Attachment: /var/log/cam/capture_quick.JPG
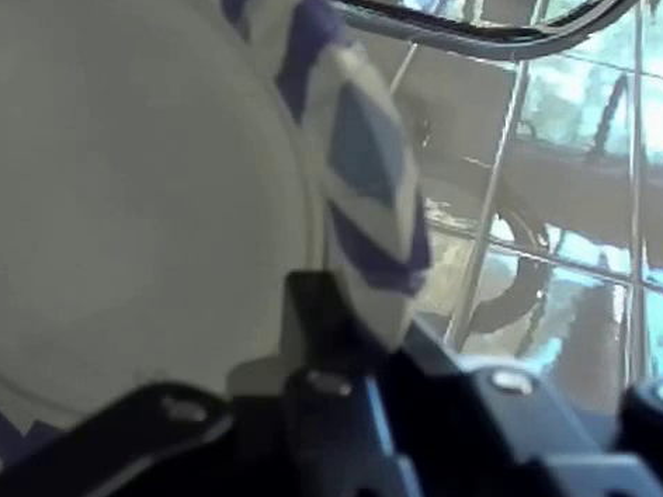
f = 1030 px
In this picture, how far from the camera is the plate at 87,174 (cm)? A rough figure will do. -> 19cm
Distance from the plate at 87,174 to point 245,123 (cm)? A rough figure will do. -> 3cm
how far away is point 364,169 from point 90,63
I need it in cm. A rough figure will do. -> 7cm
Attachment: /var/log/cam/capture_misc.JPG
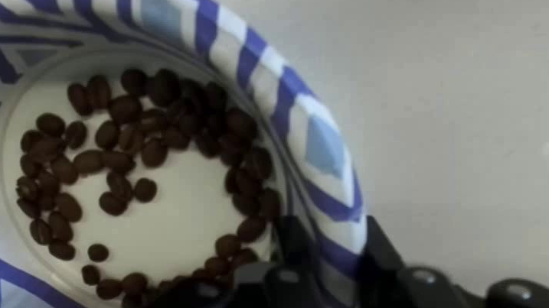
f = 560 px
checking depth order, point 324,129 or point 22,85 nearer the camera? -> point 324,129
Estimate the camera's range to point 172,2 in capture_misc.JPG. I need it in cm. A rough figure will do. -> 12cm
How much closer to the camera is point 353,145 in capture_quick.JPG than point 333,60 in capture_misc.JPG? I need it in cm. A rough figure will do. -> 3cm
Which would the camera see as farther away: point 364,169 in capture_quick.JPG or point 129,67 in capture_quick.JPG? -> point 129,67 in capture_quick.JPG
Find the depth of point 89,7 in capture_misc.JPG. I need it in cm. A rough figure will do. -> 13cm
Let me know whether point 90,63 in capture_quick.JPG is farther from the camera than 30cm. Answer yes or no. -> no
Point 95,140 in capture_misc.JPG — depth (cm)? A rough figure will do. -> 17cm
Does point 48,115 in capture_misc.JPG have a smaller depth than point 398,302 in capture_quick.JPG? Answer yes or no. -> no
